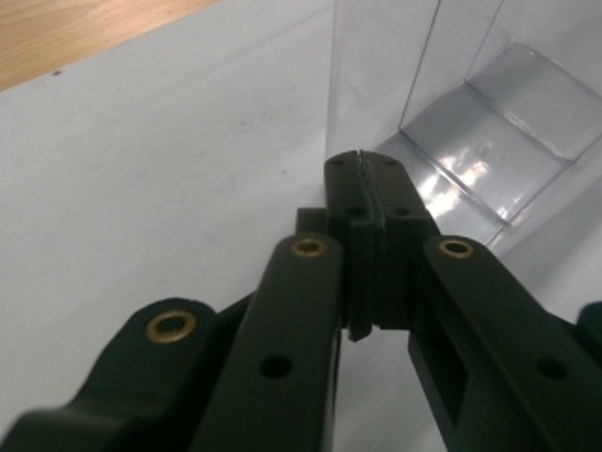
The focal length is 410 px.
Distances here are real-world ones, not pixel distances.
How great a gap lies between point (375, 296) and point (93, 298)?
90 millimetres

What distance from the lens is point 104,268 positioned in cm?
13.3

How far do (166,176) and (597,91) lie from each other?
0.190m

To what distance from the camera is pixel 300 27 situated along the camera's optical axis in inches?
7.29

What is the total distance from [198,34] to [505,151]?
14.0cm

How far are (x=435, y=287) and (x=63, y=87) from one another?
0.544 ft

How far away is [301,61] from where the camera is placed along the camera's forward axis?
175 mm

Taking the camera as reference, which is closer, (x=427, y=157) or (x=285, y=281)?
(x=285, y=281)

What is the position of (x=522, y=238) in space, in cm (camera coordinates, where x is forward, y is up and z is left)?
(13.7, -0.4, -7.8)

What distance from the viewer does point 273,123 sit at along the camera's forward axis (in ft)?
0.524

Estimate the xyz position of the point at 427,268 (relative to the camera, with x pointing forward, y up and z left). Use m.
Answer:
(0.076, -0.008, -0.024)

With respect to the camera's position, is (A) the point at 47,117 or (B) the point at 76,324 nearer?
(B) the point at 76,324

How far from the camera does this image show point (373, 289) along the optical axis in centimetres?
8.9

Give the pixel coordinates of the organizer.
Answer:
(514, 104)

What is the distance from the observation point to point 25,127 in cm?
15.8

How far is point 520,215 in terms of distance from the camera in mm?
141

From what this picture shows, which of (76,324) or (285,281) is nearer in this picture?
(285,281)

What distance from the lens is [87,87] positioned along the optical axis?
0.550 ft
